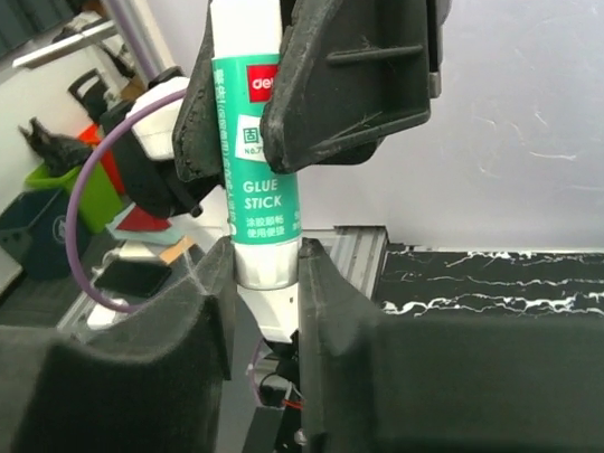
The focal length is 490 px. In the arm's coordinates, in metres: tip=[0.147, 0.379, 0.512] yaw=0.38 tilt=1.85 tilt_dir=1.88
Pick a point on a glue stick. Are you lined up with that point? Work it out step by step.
Glue stick: pixel (246, 10)
Spot straight below the gripper: (269, 246)
Gap right in the image ≈ 0.013 m, ignoring height (the point only appears left of the landing spot because of the viewpoint)
Gap up in the image ≈ 0.009 m
Image right, in the arm's axes = (cos(yaw), sin(yaw)) = (cos(0.38), sin(0.38)) = (0.929, 0.371)
Image up, in the arm's axes = (-sin(yaw), cos(yaw)) = (-0.371, 0.929)
Move = gap right × image right + gap up × image up = 0.013 × (0.929, 0.371) + 0.009 × (-0.371, 0.929) = (0.009, 0.013) m
Goal = tip + move = (0.147, 0.379) + (0.009, 0.013) = (0.156, 0.392) m
Distance to move = √(0.009² + 0.013²) = 0.016 m
Lined up (within 0.02 m)? 0.016 < 0.02, so yes
